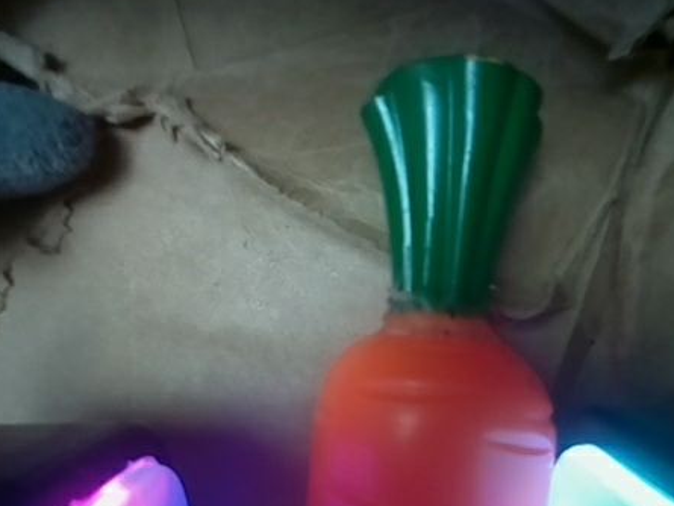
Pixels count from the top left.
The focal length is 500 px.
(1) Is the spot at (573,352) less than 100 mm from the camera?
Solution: yes
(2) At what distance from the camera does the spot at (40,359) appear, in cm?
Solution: 8.2
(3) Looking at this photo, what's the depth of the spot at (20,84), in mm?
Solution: 84
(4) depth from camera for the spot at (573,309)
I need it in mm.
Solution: 77
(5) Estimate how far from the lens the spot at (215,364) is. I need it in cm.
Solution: 8.0
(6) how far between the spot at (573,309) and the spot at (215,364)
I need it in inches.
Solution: 2.3
